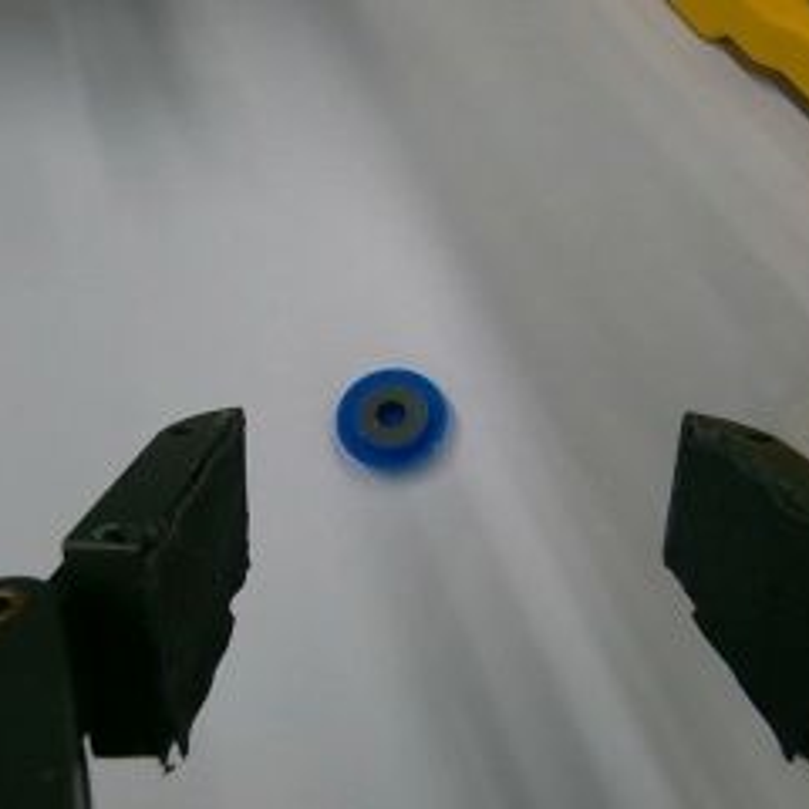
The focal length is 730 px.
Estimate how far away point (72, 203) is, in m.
0.248
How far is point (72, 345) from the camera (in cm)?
22.1
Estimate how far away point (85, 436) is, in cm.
20.6
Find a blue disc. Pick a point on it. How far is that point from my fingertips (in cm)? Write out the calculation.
Where the fingertips would meet: at (443, 460), depth ~ 11.2 cm
Blue disc: at (396, 406), depth ~ 19.6 cm
Forward = object depth - fingertip depth = 19.6 - 11.2 = 8.4 cm
Right of the fingertips ~ -0.6 cm
Down from the fingertips ~ -0.8 cm
Straight-line distance = sqrt(forward**2 + right**2 + down**2) = sqrt(8.4**2 + (-0.6)**2 + (-0.8)**2) = 8.5 cm
